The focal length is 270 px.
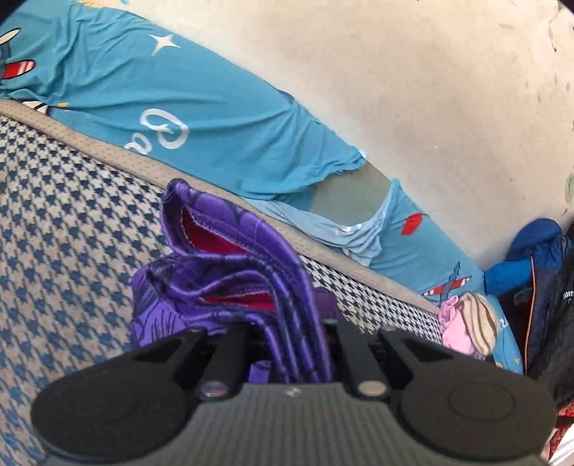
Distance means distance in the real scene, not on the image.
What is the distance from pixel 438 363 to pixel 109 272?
10.94 inches

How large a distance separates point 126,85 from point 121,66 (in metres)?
0.031

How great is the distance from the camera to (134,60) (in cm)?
24.4

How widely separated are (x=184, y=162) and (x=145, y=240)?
0.433ft

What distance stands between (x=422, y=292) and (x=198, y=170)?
61.2 cm

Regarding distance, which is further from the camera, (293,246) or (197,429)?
(293,246)

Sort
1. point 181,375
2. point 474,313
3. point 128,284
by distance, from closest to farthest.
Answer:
1. point 181,375
2. point 128,284
3. point 474,313

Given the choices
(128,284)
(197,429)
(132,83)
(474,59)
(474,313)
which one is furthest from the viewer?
(474,313)

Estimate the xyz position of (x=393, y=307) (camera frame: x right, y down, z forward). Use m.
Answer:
(0.219, 0.132, 0.544)

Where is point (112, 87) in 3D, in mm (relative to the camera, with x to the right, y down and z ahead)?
(-248, -220, 254)

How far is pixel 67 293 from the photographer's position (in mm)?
182

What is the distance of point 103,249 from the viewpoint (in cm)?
22.9

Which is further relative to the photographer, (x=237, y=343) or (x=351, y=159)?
(x=351, y=159)

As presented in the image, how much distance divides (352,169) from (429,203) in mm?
303

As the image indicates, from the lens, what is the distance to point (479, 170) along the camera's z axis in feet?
1.739

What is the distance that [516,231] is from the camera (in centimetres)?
71.0

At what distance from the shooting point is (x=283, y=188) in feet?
1.292

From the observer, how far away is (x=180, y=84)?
28.7 centimetres

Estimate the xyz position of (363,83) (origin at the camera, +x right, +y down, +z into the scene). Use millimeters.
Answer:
(123, -285, 389)

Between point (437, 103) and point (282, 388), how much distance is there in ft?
1.818

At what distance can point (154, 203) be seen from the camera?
306 millimetres

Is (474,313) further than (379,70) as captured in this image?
Yes

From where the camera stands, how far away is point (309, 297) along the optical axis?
0.311ft
